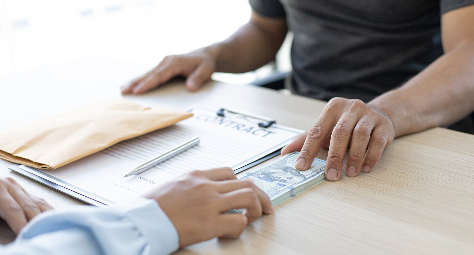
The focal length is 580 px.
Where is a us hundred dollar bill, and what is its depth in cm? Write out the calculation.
Location: (285, 177)
Opposite edges: (239, 178), (323, 172)
Size in pixels = √((323 − 239)² + (178 − 172)²) = 84 px
Actual size ≈ 9.5 cm
Depth = focal length × actual size / size in pixels = 580 × 9.5 / 84 = 65.6 cm
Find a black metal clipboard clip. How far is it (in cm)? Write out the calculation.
Location: (246, 117)
Opposite edges: (217, 110), (275, 123)
Size in pixels = √((275 − 217)² + (123 − 110)²) = 59 px
Actual size ≈ 8.4 cm
Depth = focal length × actual size / size in pixels = 580 × 8.4 / 59 = 82.6 cm
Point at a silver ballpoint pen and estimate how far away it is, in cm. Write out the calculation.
Location: (164, 156)
Opposite edges: (123, 176), (198, 139)
Size in pixels = √((198 − 123)² + (176 − 139)²) = 84 px
Actual size ≈ 10.1 cm
Depth = focal length × actual size / size in pixels = 580 × 10.1 / 84 = 69.7 cm
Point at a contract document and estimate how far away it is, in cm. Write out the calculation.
Location: (137, 151)
Opposite edges: (13, 170), (298, 129)
Size in pixels = √((298 − 13)² + (170 − 129)²) = 288 px
Actual size ≈ 35.5 cm
Depth = focal length × actual size / size in pixels = 580 × 35.5 / 288 = 71.5 cm
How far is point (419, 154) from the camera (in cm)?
70.1
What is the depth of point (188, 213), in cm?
55.6
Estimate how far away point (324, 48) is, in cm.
108.4
